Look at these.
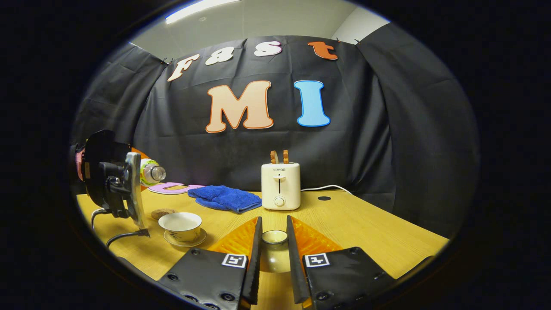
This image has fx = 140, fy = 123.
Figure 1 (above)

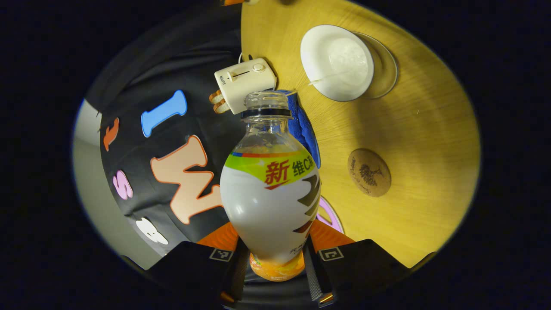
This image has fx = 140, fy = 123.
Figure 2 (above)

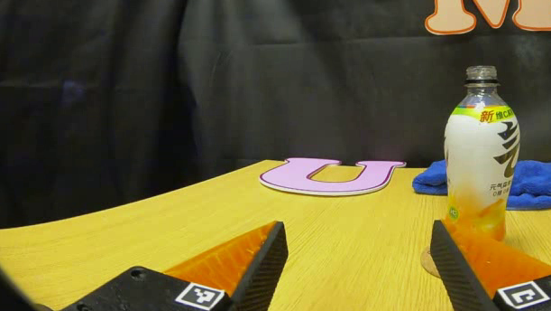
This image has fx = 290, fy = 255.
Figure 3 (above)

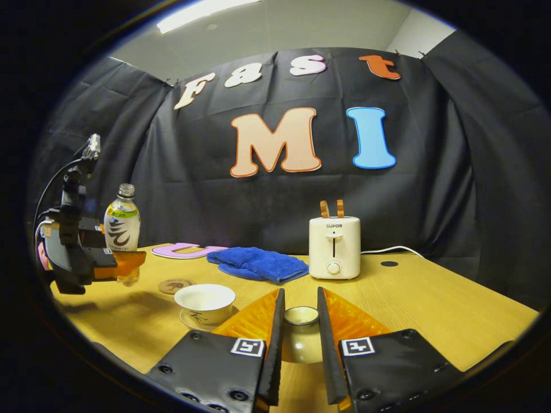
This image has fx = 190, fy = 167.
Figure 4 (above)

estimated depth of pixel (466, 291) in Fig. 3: 8.3 cm
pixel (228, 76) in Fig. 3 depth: 83.9 cm
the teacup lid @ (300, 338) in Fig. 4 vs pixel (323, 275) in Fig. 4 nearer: The teacup lid @ (300, 338) in Fig. 4
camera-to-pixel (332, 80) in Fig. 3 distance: 72.8 cm
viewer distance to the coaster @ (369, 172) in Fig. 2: 21.9 cm
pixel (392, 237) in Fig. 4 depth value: 58.2 cm
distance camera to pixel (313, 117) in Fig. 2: 32.8 cm
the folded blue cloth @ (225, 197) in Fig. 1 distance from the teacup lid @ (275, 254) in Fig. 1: 41.9 cm
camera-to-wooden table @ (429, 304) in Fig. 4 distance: 19.6 cm
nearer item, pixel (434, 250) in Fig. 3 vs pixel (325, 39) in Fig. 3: Pixel (434, 250) in Fig. 3
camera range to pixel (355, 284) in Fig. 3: 25.6 cm
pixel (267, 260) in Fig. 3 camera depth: 12.8 cm
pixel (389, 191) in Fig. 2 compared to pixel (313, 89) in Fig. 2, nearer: Pixel (389, 191) in Fig. 2
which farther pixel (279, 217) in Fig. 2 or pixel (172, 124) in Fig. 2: Pixel (172, 124) in Fig. 2
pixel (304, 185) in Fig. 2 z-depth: 7.0 cm
